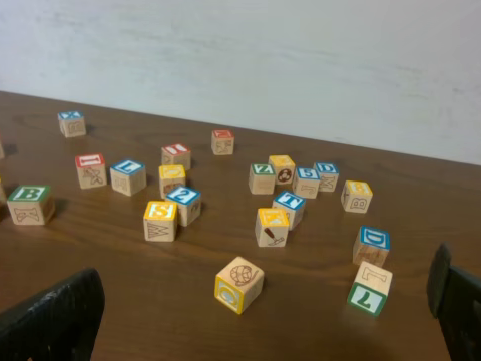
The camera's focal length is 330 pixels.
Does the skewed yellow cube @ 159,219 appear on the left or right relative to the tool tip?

Left.

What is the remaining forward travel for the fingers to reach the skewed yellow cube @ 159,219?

~20.4 centimetres.

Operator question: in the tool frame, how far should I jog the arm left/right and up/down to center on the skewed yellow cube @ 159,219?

Left by 10.5 centimetres, down by 9.9 centimetres.

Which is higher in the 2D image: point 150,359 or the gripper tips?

The gripper tips.

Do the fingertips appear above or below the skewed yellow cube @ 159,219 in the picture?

Below.

